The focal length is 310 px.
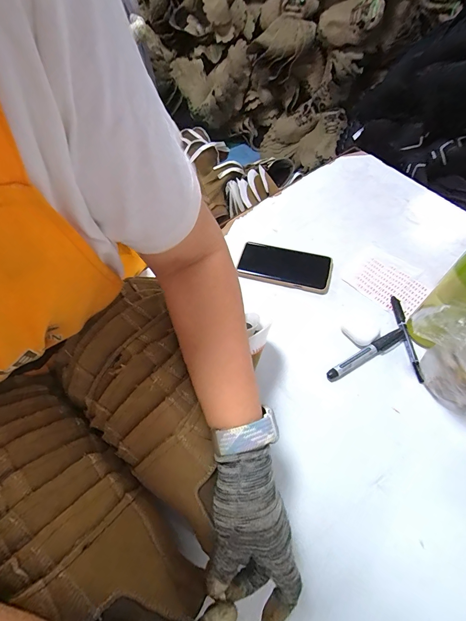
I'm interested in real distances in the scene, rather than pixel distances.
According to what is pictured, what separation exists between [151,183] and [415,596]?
49.9 centimetres

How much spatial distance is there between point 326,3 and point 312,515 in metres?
2.140

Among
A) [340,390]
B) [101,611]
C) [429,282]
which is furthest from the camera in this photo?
[429,282]

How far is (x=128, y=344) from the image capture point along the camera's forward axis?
34.2cm

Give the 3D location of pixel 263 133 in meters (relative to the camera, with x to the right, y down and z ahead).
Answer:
(0.201, -1.175, 2.086)

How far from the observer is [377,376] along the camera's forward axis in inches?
18.29

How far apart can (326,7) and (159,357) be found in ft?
6.708

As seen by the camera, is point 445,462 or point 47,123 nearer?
point 47,123

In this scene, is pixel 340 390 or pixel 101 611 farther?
pixel 340 390

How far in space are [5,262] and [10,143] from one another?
7.5cm

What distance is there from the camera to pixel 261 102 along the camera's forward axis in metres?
2.014

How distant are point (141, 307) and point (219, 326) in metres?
0.127

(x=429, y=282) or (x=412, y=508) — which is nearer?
(x=412, y=508)

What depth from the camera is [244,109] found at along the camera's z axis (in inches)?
80.67

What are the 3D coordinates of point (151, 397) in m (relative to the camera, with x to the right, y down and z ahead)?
(-0.082, 0.088, 0.317)

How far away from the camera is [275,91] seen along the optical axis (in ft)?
6.429

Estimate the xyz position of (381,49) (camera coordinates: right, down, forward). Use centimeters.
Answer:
(80.1, -141.5, 170.3)

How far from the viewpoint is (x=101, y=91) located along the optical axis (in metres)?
0.164

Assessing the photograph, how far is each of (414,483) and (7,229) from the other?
0.493 metres

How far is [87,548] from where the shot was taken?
10.41 inches

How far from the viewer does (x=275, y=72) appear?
1.889 m

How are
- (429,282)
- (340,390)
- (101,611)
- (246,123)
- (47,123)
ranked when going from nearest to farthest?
(47,123), (101,611), (340,390), (429,282), (246,123)

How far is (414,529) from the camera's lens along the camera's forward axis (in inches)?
14.74
